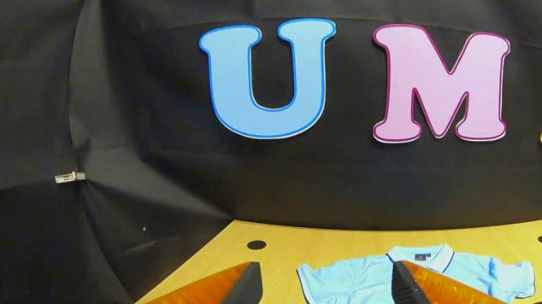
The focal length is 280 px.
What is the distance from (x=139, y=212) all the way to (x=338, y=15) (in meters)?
0.808

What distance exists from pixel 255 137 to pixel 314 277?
1.309 ft

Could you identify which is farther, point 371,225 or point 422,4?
point 371,225

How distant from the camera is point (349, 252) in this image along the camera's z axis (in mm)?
628

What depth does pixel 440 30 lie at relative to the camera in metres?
0.494

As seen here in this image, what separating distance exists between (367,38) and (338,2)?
12.7 centimetres

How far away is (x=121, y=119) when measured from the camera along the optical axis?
75.7 cm

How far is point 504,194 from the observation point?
54.7 cm

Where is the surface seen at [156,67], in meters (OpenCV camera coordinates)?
(-0.342, -0.261, 0.710)

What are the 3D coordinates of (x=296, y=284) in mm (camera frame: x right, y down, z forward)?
(38, 320, 525)

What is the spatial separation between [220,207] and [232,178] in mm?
136

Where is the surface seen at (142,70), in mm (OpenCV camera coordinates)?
(-395, -261, 723)

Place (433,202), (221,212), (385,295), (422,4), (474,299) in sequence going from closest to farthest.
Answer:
(474,299) → (385,295) → (422,4) → (433,202) → (221,212)

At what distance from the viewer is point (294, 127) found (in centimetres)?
64.4

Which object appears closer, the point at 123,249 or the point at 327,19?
the point at 327,19

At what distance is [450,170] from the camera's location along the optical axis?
0.578 meters

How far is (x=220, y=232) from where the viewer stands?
0.791 m

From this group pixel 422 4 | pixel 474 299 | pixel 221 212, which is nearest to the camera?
pixel 474 299

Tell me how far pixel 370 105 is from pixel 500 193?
46.7 cm

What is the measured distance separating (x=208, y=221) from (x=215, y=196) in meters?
0.109

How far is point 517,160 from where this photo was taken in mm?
508

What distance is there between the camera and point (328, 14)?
56.5cm

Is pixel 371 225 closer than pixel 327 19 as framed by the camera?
No
